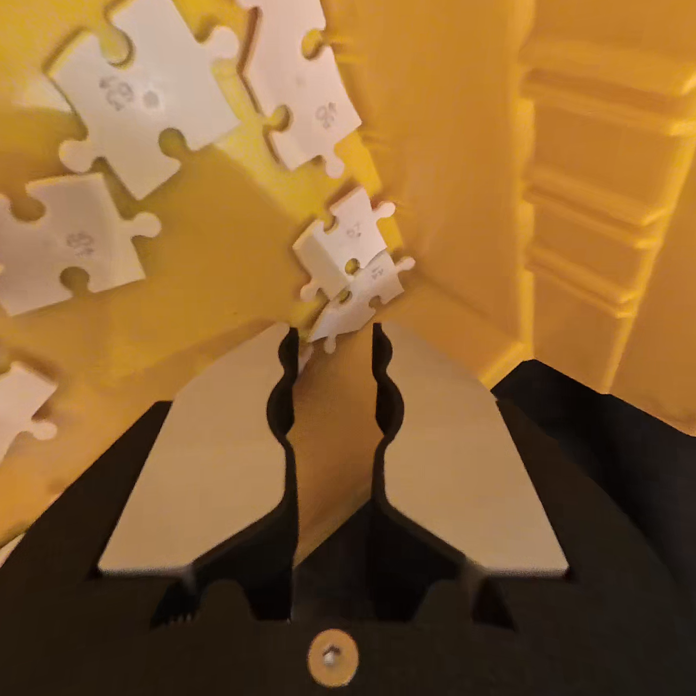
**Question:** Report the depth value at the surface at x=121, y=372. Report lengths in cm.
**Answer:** It's roughly 11.6 centimetres from the lens.

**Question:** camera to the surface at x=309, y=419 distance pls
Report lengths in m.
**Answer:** Roughly 0.154 metres.

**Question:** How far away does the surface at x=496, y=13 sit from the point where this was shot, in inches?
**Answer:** Estimated at 2.7 inches.

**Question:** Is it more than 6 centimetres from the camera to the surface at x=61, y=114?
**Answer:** Yes.

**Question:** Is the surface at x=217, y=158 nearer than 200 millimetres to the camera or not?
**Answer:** Yes.

